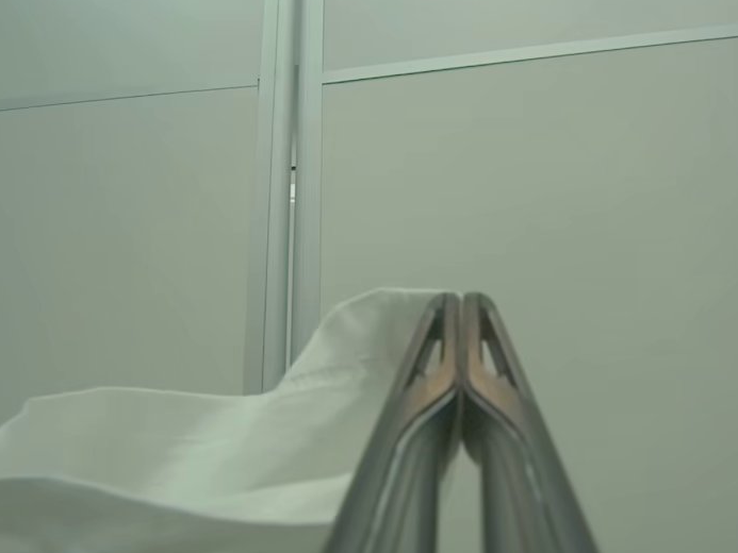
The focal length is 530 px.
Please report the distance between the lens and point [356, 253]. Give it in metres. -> The range from the camera to point [356, 253] is 0.58 m.
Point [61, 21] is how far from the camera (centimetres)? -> Relative to the camera, point [61, 21] sits at a depth of 76 cm.
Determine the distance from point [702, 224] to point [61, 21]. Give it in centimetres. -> The distance separating point [702, 224] and point [61, 21] is roughly 84 cm.
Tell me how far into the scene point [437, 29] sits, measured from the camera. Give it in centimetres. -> Measured from the camera, point [437, 29] is 59 cm away.
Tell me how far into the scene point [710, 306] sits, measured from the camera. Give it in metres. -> In this image, the depth of point [710, 306] is roughly 0.44 m.
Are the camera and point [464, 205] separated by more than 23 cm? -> Yes.
